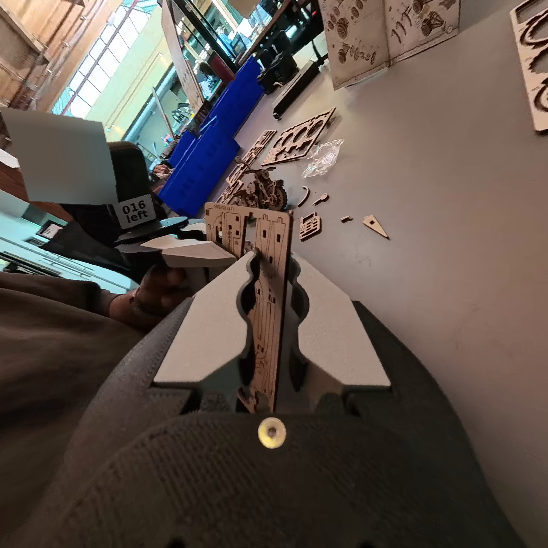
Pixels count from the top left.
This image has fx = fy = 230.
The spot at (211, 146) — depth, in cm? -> 67.0 cm
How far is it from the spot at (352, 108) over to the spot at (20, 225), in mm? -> 6459 mm
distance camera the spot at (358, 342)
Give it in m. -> 0.076 m
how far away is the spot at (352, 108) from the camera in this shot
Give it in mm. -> 336 mm
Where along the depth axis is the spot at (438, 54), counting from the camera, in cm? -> 25.2 cm
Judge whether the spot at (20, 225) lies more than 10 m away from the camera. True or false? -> False
